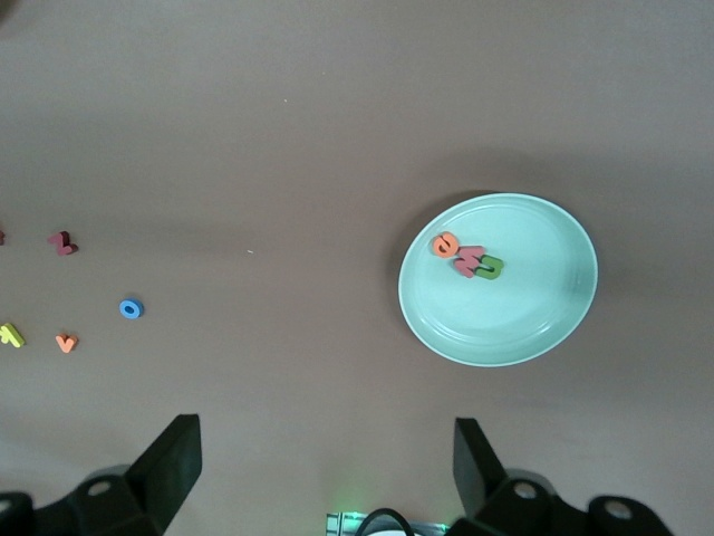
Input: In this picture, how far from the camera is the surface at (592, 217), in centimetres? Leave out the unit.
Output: 42.7
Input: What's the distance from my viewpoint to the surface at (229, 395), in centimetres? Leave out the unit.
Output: 56.8
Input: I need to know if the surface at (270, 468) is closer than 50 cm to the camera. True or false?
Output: False
